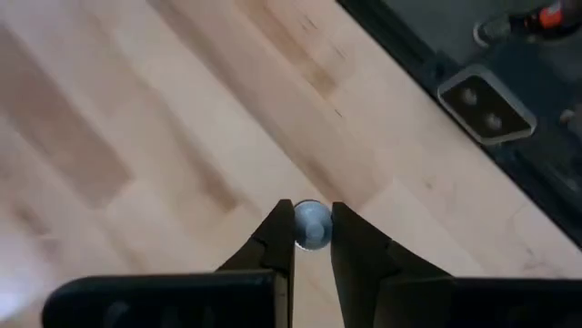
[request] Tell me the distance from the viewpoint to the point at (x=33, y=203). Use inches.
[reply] About 8 in
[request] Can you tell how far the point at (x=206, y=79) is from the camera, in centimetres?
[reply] About 20 cm
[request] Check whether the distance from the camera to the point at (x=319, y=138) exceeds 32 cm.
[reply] No
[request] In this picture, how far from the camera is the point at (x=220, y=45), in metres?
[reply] About 0.20 m
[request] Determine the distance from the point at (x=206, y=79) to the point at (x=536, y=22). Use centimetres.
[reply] About 22 cm
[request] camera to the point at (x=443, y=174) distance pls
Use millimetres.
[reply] About 187 mm
